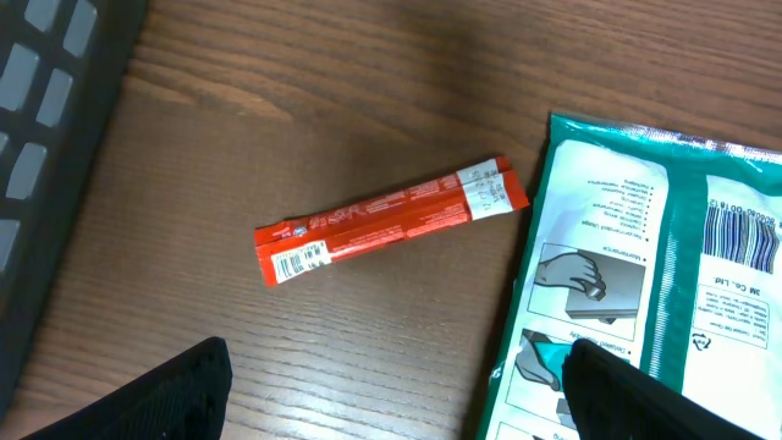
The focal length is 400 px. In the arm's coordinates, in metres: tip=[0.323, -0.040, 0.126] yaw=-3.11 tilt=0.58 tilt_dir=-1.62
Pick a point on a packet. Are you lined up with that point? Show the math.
Packet: at (650, 279)
Where the gripper would land: (379, 307)
Offset right in the picture ~ 0.136 m
Offset up in the picture ~ 0.018 m
Picture right, in the arm's axes = (cos(yaw), sin(yaw)) = (cos(-3.11), sin(-3.11)) = (-1.000, -0.032)
Picture up, in the arm's axes = (-sin(yaw), cos(yaw)) = (0.032, -1.000)
Move = offset right * picture right + offset up * picture up = 0.136 * (-1.000, -0.032) + 0.018 * (0.032, -1.000) = (-0.135, -0.022) m
New position = tip + move = (0.323, -0.040) + (-0.135, -0.022) = (0.188, -0.062) m
Length of the move = sqrt((-0.135)**2 + (-0.022)**2) = 0.137 m
Lined up (within 0.02 m)? 0.137 >= 0.02, so no
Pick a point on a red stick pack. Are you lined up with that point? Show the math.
Red stick pack: at (302, 243)
Where the gripper would land: (379, 307)
Offset right in the picture ~ -0.045 m
Offset up in the picture ~ 0.036 m
Picture right, in the arm's axes = (cos(yaw), sin(yaw)) = (cos(-3.11), sin(-3.11)) = (-1.000, -0.032)
Picture up, in the arm's axes = (-sin(yaw), cos(yaw)) = (0.032, -1.000)
Move = offset right * picture right + offset up * picture up = -0.045 * (-1.000, -0.032) + 0.036 * (0.032, -1.000) = (0.046, -0.035) m
New position = tip + move = (0.323, -0.040) + (0.046, -0.035) = (0.369, -0.075) m
Length of the move = sqrt(0.046**2 + (-0.035)**2) = 0.058 m
Lined up (within 0.02 m)? 0.058 >= 0.02, so no
